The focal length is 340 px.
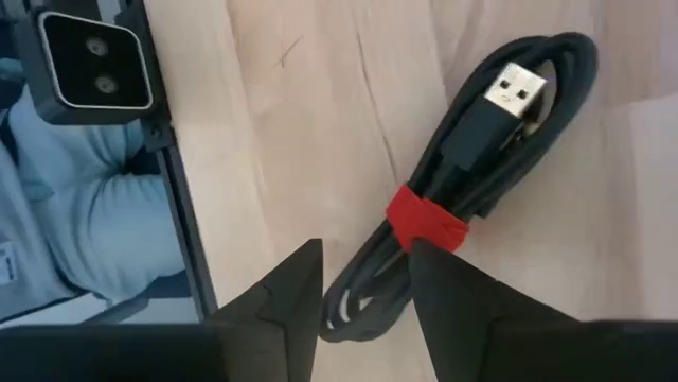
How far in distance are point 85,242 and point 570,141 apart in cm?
67.7

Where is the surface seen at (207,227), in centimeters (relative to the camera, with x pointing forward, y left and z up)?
(20.1, 7.5, -2.0)

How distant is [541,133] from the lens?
10.1 centimetres

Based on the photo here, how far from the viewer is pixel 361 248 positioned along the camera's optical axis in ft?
0.442

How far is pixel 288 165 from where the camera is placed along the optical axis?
6.55 inches

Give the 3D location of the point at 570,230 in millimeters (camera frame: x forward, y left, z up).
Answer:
(119, -81, -13)

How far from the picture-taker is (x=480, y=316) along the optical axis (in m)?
0.065

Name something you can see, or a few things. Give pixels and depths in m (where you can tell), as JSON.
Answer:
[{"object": "cable", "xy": [465, 149]}, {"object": "USB plug", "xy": [518, 87], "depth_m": 0.099}]

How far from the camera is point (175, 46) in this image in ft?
0.604

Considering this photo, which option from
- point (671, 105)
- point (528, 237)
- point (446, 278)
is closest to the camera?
point (446, 278)

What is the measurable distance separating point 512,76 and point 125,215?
61.1 centimetres

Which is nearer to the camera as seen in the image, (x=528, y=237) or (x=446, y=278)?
(x=446, y=278)

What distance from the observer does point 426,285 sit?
91 millimetres

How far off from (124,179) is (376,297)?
0.593 meters

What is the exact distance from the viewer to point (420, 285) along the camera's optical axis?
9.5 cm

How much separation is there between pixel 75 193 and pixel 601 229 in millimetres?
699

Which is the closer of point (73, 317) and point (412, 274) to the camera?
point (412, 274)

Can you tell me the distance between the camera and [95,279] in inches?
23.11
